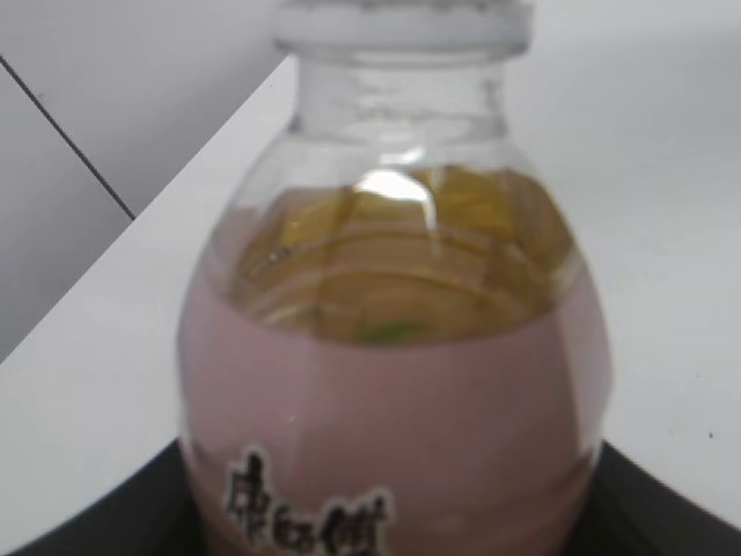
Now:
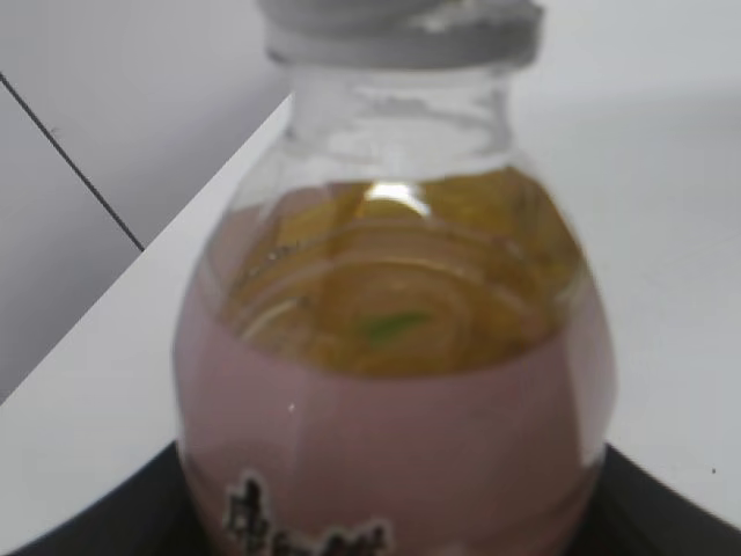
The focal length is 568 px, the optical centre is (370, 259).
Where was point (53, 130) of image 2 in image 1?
[41, 96]
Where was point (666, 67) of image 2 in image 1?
[670, 30]
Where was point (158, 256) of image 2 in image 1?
[150, 226]
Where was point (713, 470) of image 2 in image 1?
[713, 435]
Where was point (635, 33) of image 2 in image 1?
out of view
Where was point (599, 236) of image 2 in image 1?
[600, 203]
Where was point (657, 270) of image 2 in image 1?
[658, 236]
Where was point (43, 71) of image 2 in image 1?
[29, 35]
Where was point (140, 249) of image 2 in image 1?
[131, 218]
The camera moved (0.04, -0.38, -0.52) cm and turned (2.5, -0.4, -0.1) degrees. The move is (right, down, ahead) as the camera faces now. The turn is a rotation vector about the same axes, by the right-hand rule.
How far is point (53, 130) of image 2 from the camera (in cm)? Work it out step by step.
Match in image 1: (41, 96)
Lens distortion: small
Corrected for the turn = (41, 96) rotated by (-2.5, 0.4, 0.1) degrees = (50, 123)
Shift in y = 123 − 130 = -7 px, too small to triangulate
Depth ≈ 46.7 cm
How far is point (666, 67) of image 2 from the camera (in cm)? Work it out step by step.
Match in image 1: (670, 30)
Lens distortion: small
Corrected for the turn = (670, 30) rotated by (-2.5, 0.4, 0.1) degrees = (670, 58)
Shift in y = 58 − 67 = -9 px, too small to triangulate
Depth ≈ 37.9 cm
